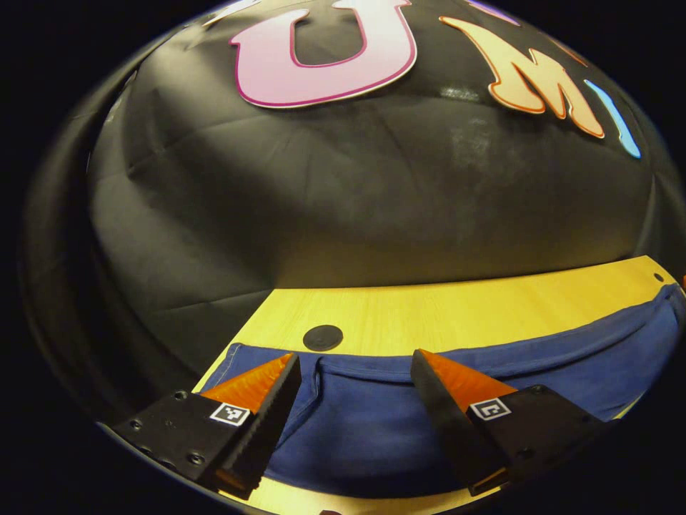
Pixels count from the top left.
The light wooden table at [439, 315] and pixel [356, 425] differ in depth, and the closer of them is pixel [356, 425].
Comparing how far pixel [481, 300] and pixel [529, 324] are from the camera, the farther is pixel [481, 300].
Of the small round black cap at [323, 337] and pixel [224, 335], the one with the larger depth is pixel [224, 335].
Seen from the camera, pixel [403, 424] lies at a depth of 14.2 centimeters.
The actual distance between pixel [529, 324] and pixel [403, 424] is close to 23.2 centimeters.
